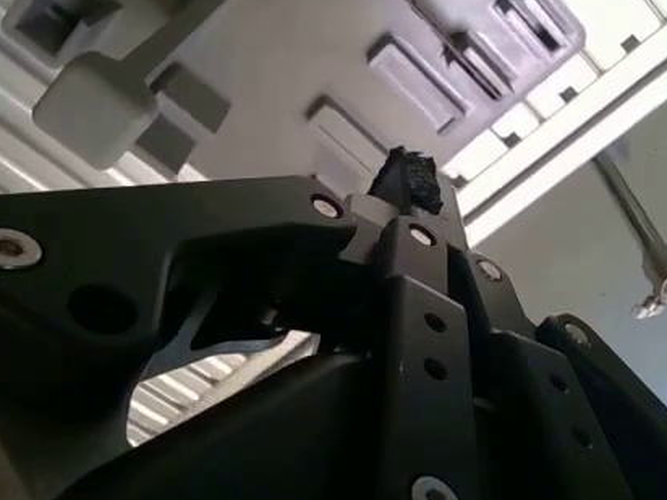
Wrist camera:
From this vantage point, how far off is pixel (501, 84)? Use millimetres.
323 millimetres
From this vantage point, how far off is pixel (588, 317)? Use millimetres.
1448 millimetres
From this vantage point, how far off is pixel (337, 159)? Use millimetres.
359 millimetres
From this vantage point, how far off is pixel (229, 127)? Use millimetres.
355 millimetres
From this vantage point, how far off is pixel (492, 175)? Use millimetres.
368 millimetres
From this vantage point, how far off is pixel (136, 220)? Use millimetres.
86 millimetres
